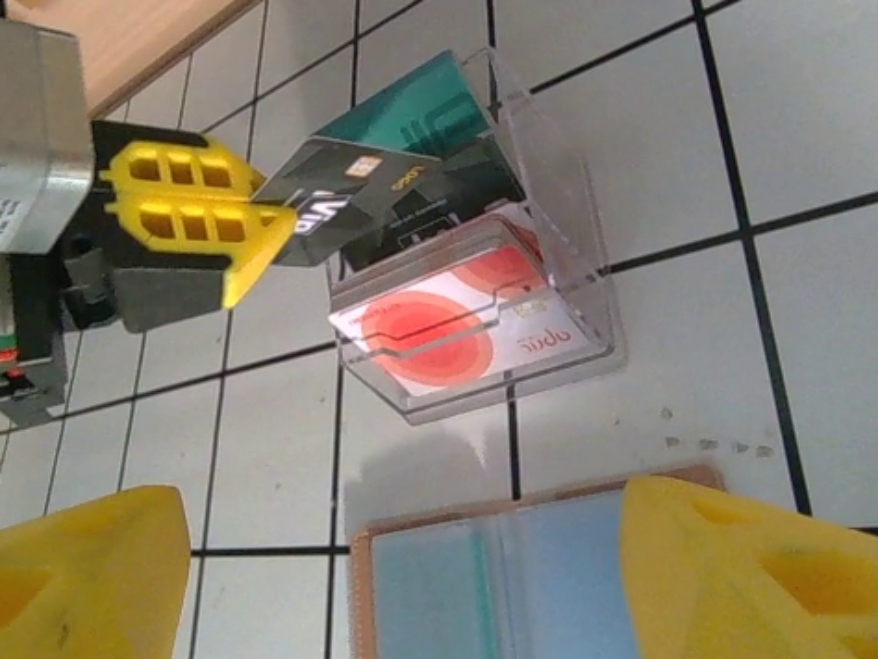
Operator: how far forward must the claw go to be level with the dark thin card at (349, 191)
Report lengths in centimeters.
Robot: 17.1 cm.
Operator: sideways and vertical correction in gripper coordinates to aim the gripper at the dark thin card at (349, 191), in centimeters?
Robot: 1.4 cm to the left, 2.3 cm down.
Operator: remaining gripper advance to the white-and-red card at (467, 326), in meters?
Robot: 0.174 m.
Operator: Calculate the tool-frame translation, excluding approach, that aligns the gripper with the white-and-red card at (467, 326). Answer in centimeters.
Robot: 3.0 cm to the right, 8.0 cm down.
